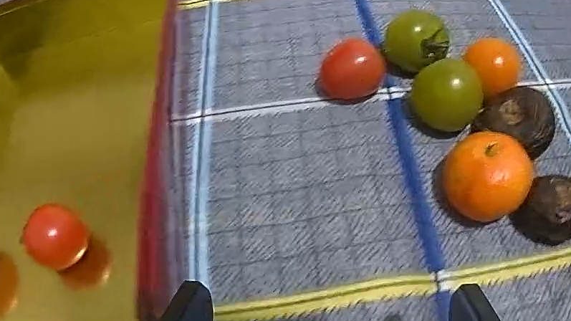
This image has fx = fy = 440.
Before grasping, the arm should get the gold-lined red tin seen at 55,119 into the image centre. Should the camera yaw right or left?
left
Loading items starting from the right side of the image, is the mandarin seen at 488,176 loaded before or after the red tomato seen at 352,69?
before
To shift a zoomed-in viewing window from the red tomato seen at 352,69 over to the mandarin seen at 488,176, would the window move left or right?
right
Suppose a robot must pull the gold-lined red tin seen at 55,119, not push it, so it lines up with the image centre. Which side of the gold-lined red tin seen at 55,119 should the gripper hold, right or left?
right
